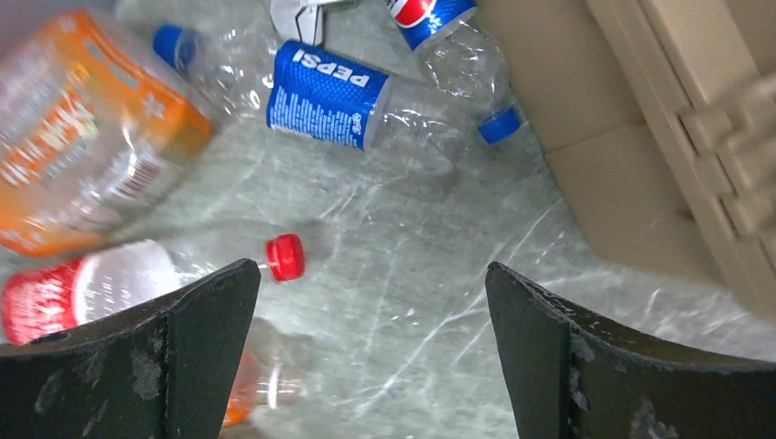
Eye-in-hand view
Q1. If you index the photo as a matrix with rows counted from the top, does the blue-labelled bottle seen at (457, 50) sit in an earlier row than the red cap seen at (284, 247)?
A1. yes

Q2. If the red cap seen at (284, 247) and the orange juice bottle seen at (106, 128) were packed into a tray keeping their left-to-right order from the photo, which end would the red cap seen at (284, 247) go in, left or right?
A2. right

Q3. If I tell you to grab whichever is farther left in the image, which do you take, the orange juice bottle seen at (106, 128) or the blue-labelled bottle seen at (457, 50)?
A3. the orange juice bottle

